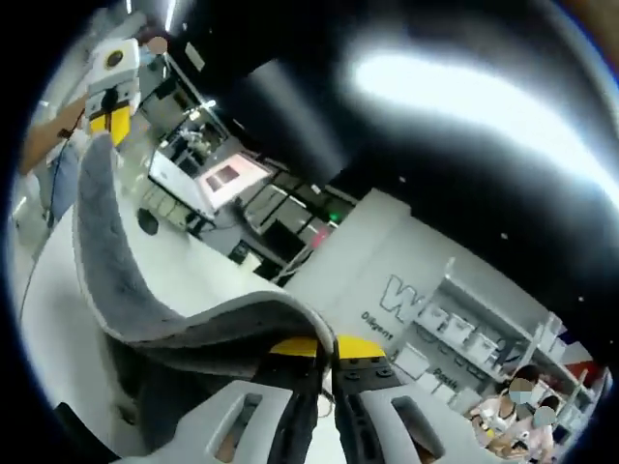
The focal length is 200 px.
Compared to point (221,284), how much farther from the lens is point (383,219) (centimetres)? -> About 237 centimeters.
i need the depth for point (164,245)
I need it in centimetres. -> It's 36 centimeters away.
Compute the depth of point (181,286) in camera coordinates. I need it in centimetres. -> About 33 centimeters from the camera.
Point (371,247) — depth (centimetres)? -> About 277 centimeters.
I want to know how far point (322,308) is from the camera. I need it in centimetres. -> 262 centimeters or so.
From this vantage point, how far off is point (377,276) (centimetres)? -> 264 centimeters or so.
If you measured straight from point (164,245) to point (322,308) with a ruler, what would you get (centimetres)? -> It's about 246 centimeters.
